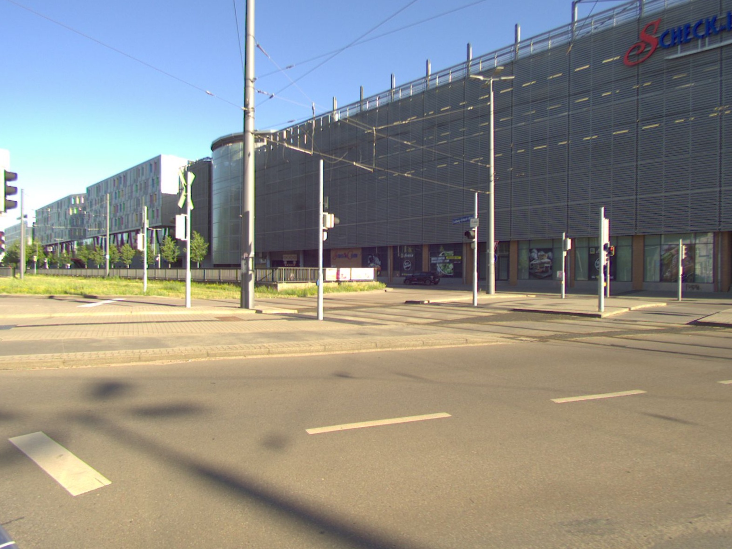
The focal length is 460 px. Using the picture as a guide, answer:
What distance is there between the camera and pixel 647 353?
7684mm

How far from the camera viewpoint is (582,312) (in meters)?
15.0

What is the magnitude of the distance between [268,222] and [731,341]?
72.5m

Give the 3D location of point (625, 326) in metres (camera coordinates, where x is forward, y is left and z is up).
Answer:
(11.35, -6.08, -1.19)

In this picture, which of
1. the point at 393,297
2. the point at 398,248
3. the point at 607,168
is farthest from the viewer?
the point at 398,248

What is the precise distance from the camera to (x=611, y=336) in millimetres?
9482

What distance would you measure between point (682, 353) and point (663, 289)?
109 ft

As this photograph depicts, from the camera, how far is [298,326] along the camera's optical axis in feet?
29.7

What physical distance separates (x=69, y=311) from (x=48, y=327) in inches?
111

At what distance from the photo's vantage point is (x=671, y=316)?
14272 mm

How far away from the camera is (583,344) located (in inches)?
332

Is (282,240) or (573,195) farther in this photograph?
(282,240)

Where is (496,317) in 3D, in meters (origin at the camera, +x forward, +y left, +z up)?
(12.78, -3.49, -1.12)

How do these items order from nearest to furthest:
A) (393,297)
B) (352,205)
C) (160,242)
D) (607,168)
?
1. (393,297)
2. (607,168)
3. (352,205)
4. (160,242)

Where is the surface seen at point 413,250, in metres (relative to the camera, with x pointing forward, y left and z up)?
(55.72, -5.57, 2.74)

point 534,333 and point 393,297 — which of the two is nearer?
point 534,333

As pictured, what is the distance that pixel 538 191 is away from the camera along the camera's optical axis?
1767 inches

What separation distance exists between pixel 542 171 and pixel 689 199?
11.6 m

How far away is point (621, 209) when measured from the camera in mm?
40102

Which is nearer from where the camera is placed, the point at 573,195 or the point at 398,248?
the point at 573,195

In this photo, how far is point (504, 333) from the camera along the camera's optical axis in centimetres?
946

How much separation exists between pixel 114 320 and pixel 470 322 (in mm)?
7717

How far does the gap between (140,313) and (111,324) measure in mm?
1681
